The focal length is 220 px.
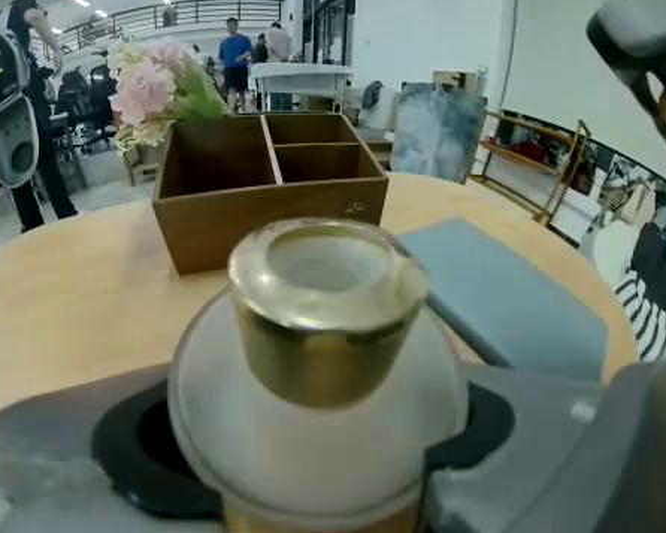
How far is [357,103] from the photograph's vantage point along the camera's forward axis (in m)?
2.400

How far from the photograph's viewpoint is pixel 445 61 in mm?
1460

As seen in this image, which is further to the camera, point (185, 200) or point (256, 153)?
point (256, 153)

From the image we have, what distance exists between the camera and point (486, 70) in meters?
1.216

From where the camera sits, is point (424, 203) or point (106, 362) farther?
point (424, 203)

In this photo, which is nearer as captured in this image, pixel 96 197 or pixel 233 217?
pixel 233 217

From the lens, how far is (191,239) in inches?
6.26

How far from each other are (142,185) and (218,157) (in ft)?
6.201

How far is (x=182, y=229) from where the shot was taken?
150 millimetres

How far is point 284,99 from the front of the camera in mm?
2956

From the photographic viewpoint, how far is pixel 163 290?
6.15 inches

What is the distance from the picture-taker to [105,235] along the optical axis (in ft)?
0.626

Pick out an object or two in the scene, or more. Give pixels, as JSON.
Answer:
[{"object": "container", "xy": [321, 368]}]

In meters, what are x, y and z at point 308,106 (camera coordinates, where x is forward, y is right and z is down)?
(2.978, -0.330, -2.483)

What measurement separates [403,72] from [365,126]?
30.22 inches

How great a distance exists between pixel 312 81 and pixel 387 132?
3.696 feet

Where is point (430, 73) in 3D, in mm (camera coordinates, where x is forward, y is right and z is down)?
(1647, 1001, -1790)

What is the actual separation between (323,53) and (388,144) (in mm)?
3190
